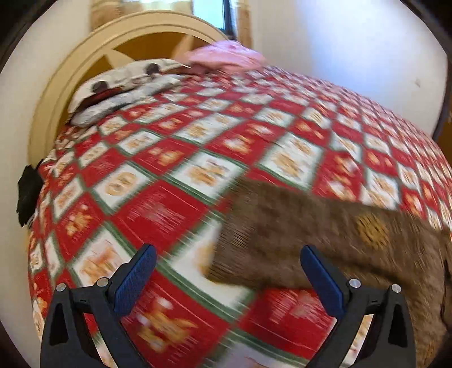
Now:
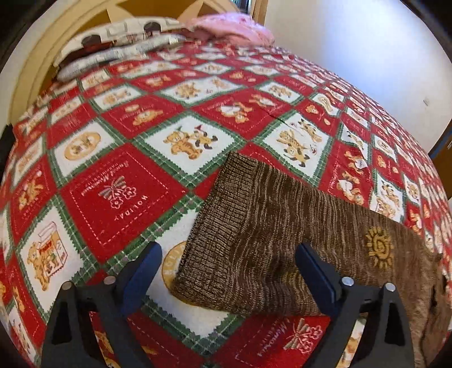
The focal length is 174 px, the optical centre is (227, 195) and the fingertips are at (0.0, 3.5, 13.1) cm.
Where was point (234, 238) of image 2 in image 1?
[247, 236]
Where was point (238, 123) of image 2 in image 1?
[242, 153]
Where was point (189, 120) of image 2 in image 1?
[203, 156]
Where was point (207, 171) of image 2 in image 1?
[223, 193]
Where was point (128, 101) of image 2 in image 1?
[150, 145]
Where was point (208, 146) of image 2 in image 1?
[220, 175]
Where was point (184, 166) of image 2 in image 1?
[206, 191]
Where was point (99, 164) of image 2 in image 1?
[140, 196]
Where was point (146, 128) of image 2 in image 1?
[171, 167]
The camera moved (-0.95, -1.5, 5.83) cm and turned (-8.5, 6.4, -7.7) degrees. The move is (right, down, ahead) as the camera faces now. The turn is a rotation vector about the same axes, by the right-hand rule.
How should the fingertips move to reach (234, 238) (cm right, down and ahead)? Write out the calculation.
Match in image 1: (247, 236)
Lens distortion: small
Without the rotation = (247, 236) rotated by (8.5, -6.4, 7.7) degrees = (223, 210)
Parallax in y = 210 − 238 = -28 px
Pixels from centre = 210 − 195 = 15 px
Depth = (focal length × move down − pixels from centre × move ahead) / parallax = (174 × (-1.5) − 15 × 5.83) / (-28) = (-261 − 87.45) / (-28) = -348.45 / (-28) = 12.4 cm
Right of the camera = (x − centre x) × depth / focal length = (234 − 227) × 12.4 / 174 = 0.5 cm
Down from the camera = (y − centre y) × depth / focal length = (238 − 195) × 12.4 / 174 = 3.1 cm
Offset = (right, down, depth) − fingertips = (0.5, 3.1, 12.4) − (0.0, 3.5, 13.1) = (0.5, -0.4, -0.7) cm
Would closing now pinch that exact spot? yes
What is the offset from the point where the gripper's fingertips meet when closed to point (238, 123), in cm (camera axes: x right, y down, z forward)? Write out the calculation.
Match in image 1: (242, 153)
Lens distortion: small
Without the rotation = (242, 153) rotated by (8.5, -6.4, 7.7) degrees = (230, 126)
Parallax in x = 230 − 238 = -8 px, too small to triangulate
Depth ≈ 21.1 cm
Right of the camera ≈ 1.4 cm
Down from the camera ≈ -9.1 cm
Offset = (right, down, depth) − fingertips = (1.4, -9.1, 21.1) − (0.0, 3.5, 13.1) = (1.4, -12.6, 8.0) cm
Would closing now pinch that exact spot? no
